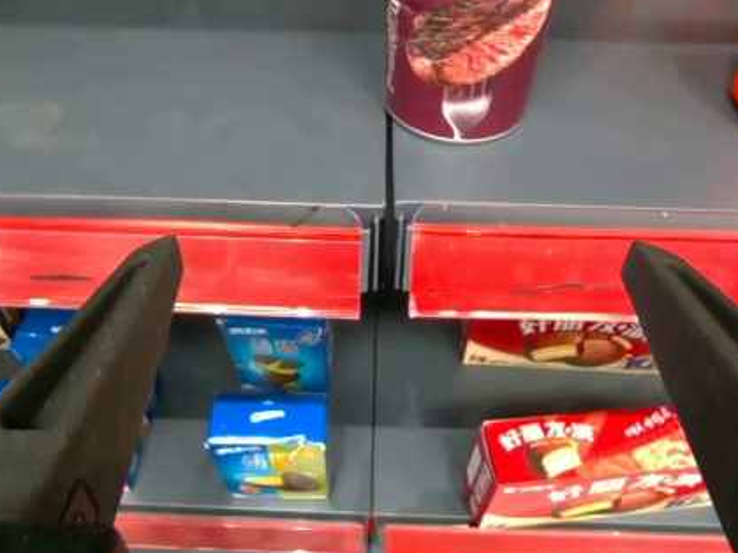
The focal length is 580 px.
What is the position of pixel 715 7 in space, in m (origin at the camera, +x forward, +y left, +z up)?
(0.325, -0.198, 0.153)

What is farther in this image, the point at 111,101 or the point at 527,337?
the point at 527,337

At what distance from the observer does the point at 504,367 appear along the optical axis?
24.23 inches

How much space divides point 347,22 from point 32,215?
0.629ft

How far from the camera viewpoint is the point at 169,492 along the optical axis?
0.527 metres

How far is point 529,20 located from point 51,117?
21.9cm

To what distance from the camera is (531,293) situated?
24.4 cm

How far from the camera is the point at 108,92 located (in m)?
0.281

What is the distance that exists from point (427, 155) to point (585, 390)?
436 millimetres

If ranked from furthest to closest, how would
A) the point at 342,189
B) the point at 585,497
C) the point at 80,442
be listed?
the point at 585,497 > the point at 342,189 > the point at 80,442

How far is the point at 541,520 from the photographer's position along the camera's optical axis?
1.655ft

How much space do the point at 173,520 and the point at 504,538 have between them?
0.302m

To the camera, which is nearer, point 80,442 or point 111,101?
point 80,442

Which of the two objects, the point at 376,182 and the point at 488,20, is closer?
the point at 488,20

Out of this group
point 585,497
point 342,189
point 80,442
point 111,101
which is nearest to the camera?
point 80,442

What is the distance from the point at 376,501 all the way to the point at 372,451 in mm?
47

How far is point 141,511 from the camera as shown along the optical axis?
1.704 ft

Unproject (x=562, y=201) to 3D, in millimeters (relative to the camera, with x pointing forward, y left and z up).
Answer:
(233, -78, 30)

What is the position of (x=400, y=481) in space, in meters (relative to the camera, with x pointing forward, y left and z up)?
(0.543, -0.029, -0.193)

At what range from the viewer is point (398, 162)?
0.248 m

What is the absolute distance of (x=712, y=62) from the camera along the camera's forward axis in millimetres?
293

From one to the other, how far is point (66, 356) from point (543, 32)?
0.207 metres

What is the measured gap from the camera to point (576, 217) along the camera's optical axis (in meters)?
0.232
